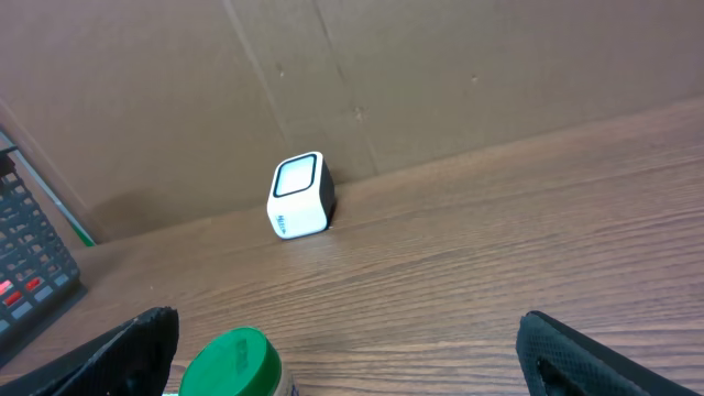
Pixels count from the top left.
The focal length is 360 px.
- What's the along-axis gap between the gripper tips and the jar (meters)? Return JSON.
- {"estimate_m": 0.096}
- Lateral shift needed to align the end effector with the jar (meters)? Return JSON. Positive means right.
- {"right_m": -0.075}
